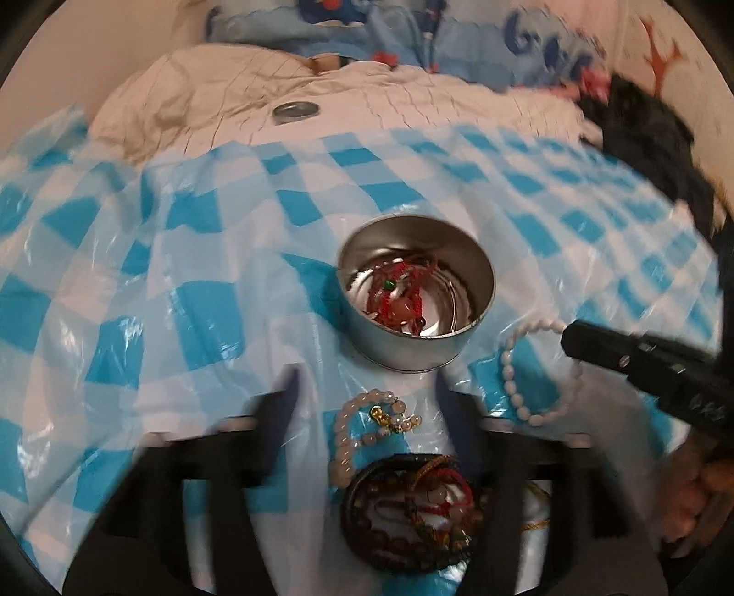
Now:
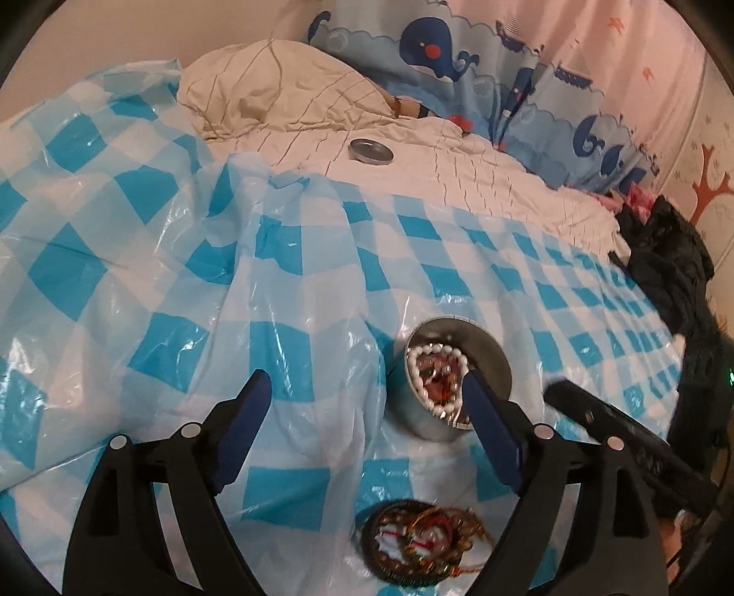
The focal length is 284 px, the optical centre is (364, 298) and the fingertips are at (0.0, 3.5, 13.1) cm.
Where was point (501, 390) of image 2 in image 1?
[482, 287]
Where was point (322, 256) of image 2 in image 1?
[238, 206]
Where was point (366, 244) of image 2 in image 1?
[292, 185]
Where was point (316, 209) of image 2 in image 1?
[229, 170]
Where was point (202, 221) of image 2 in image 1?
[136, 229]
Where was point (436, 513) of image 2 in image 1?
[441, 466]
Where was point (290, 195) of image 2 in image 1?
[198, 166]
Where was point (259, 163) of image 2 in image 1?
[173, 156]
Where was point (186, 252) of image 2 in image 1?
[120, 259]
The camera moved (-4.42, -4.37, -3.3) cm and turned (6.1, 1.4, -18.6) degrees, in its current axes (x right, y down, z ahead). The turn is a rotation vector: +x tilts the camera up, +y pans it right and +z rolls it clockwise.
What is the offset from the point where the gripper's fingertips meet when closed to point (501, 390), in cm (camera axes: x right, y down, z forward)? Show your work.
Same point in image 1: (482, 287)
Lens distortion: too large to triangulate
Depth ≈ 20.2 cm
Right of the camera ≈ 11.1 cm
Down from the camera ≈ 7.5 cm
From the fingertips = (right, down, depth) − fingertips = (11.1, 7.5, 20.2) − (0.0, 3.5, 13.1) = (11.1, 4.0, 7.1) cm
Would the fingertips close on that exact spot? no
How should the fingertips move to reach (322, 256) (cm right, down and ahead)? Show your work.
Same point in image 1: (238, 206)
Lens distortion: too large to triangulate
Depth ≈ 24.1 cm
Right of the camera = (x − centre x) × depth ÷ focal length = (322 − 364) × 24.1 ÷ 284 = -3.6 cm
Down from the camera = (y − centre y) × depth ÷ focal length = (256 − 298) × 24.1 ÷ 284 = -3.6 cm
From the fingertips = (right, down, depth) − fingertips = (-3.6, -3.6, 24.1) − (0.0, 3.5, 13.1) = (-3.6, -7.1, 11.0) cm
Would the fingertips close on that exact spot? no
